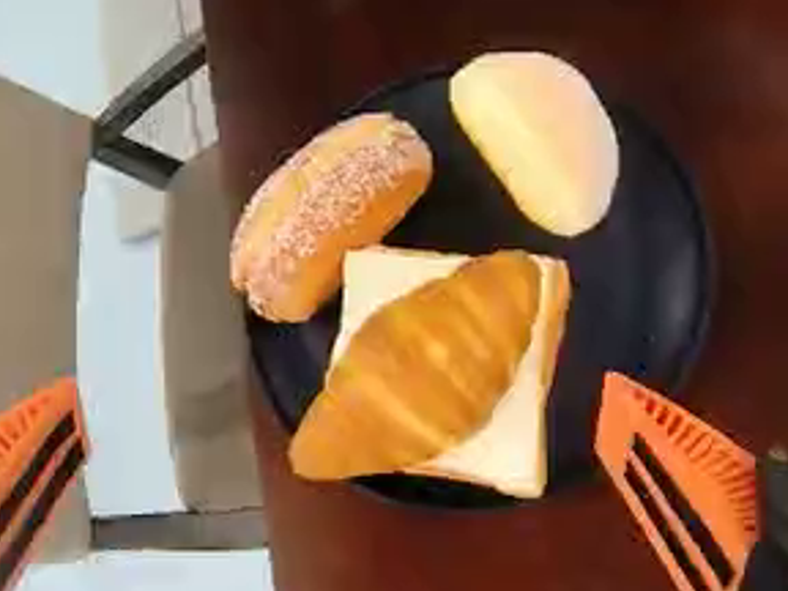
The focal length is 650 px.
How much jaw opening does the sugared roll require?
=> 6.6 cm
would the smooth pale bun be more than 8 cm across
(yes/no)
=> no
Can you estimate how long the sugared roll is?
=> 13.2 cm
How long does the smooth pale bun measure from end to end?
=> 10.2 cm
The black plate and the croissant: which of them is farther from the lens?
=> the black plate
